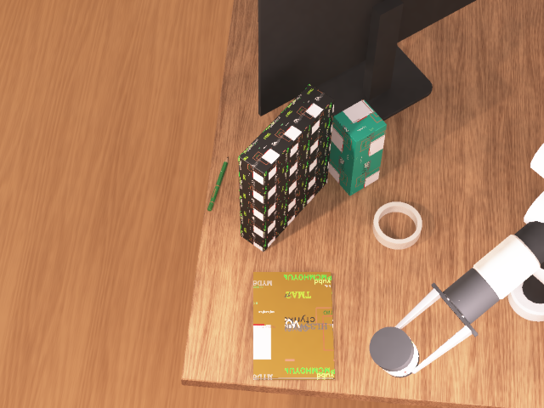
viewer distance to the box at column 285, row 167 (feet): 7.0
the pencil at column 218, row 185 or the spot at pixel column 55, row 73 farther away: spot at pixel column 55, row 73
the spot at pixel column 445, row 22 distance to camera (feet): 8.6
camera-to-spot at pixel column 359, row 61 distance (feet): 7.9
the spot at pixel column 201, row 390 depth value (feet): 9.9
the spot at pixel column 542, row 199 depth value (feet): 5.8
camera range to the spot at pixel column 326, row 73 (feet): 7.7
